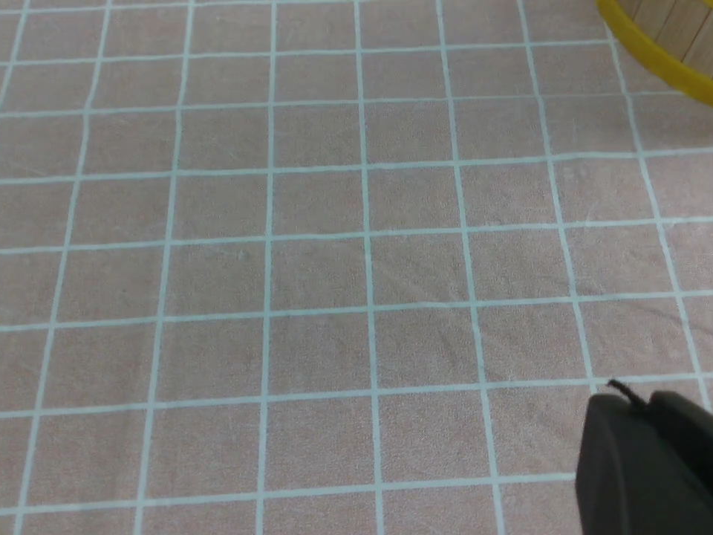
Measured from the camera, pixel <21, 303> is 313 millimetres away.
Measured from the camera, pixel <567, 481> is 269 millimetres away.
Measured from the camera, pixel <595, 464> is 106 millimetres away.
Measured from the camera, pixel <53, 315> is 310 millimetres away.
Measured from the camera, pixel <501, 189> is 333 millimetres away.
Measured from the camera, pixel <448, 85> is 365 millimetres away.
